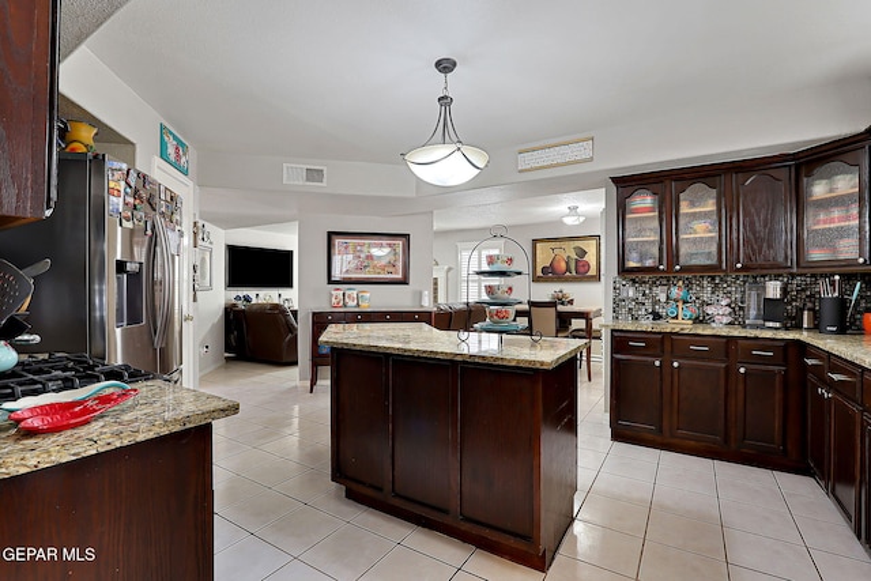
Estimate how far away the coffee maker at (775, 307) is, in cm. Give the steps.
Edges: (774, 280), (774, 328)
Actual size ~ 33.4 cm
Size in the image = 328 - 280 = 48 px
Focal length ~ 430 px
Distance = focal length * actual size / size in the image = 430 * 33.4 / 48 = 299.2 cm
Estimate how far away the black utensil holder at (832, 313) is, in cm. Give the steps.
Edges: (832, 296), (832, 334)
Actual size ~ 23.5 cm
Size in the image = 334 - 296 = 38 px
Distance = focal length * actual size / size in the image = 430 * 23.5 / 38 = 265.9 cm
